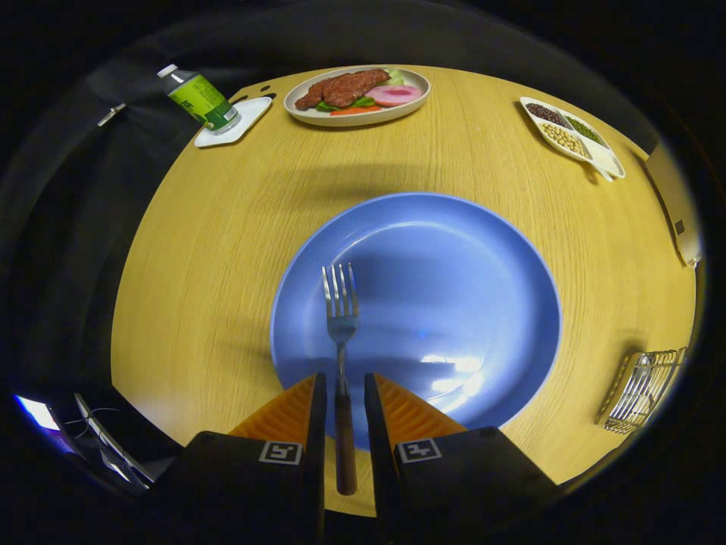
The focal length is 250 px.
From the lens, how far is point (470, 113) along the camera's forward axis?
24.0 centimetres

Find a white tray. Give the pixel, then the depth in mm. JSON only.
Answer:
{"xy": [252, 114], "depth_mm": 306}

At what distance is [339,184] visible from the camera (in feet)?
0.76

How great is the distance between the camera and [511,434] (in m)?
0.14

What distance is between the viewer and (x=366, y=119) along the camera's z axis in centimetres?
23.1

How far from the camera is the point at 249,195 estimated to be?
24.9 centimetres

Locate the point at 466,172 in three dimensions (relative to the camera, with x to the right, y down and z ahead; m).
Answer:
(0.104, -0.115, 0.214)

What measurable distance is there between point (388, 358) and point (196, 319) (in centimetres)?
20.2

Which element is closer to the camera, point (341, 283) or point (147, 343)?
point (341, 283)

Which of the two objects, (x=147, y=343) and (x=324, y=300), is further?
(x=147, y=343)

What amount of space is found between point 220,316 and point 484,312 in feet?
0.78

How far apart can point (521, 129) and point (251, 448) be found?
41.0 cm

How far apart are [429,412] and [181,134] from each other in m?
0.93

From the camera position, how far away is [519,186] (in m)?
0.20

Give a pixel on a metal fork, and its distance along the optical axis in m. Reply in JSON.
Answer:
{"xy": [341, 318], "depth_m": 0.181}

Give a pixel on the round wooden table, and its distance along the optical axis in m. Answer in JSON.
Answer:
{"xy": [218, 250], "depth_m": 0.234}

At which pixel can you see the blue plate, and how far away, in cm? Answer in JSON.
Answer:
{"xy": [460, 280], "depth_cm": 17.8}

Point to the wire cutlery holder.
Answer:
(642,390)

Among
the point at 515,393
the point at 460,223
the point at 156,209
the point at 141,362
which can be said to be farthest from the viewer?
the point at 156,209

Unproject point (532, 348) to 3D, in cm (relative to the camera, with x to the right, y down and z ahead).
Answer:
(12.7, 6.2, 14.4)

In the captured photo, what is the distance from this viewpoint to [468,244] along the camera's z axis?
18.1cm

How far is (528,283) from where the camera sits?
0.517 feet
